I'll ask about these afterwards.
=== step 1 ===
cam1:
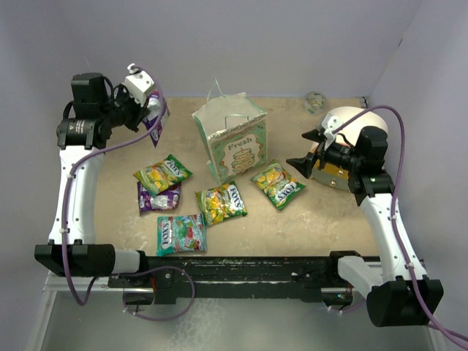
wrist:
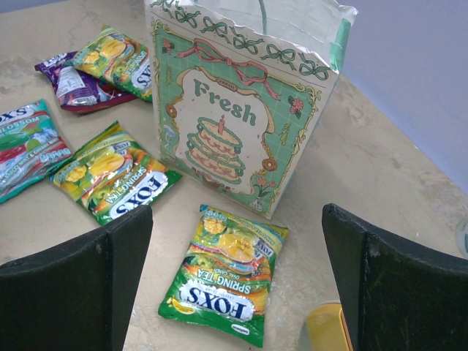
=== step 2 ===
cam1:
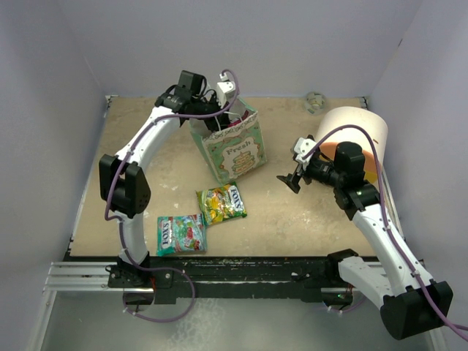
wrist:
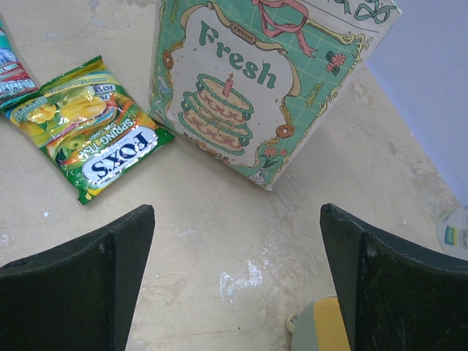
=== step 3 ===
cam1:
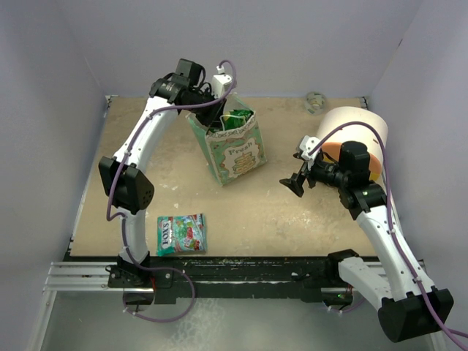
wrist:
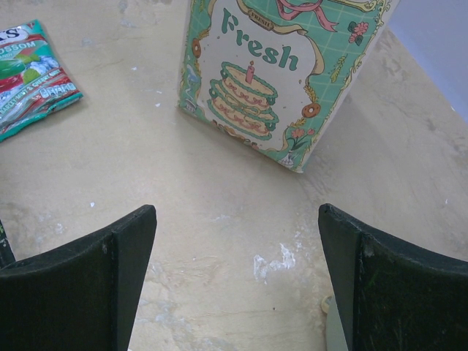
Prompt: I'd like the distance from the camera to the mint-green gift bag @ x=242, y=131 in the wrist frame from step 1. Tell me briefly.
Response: Depth: 33.8 centimeters.

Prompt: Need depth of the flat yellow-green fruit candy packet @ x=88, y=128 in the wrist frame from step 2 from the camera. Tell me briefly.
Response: Somewhere near 34.6 centimeters.

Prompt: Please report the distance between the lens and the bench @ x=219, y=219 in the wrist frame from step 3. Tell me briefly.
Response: It's 38.1 centimeters away.

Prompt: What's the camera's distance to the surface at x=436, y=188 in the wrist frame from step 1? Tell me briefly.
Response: That's 51.7 centimeters.

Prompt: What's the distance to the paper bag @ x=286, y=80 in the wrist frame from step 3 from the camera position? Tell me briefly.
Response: The paper bag @ x=286, y=80 in the wrist frame from step 3 sits about 29.1 centimeters away.

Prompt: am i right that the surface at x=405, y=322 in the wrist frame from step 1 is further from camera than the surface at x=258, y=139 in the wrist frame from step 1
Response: No

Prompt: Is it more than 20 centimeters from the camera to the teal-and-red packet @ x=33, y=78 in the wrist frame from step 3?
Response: Yes

